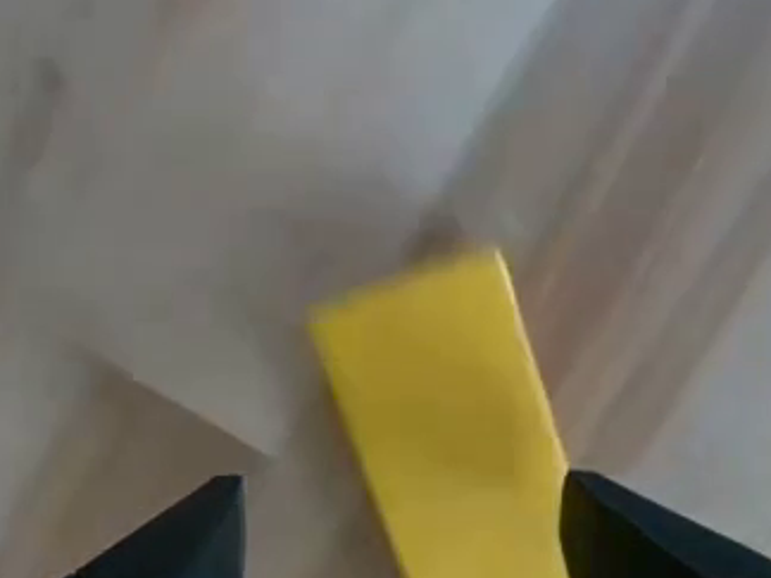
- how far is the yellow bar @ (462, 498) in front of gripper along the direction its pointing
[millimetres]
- 7 millimetres
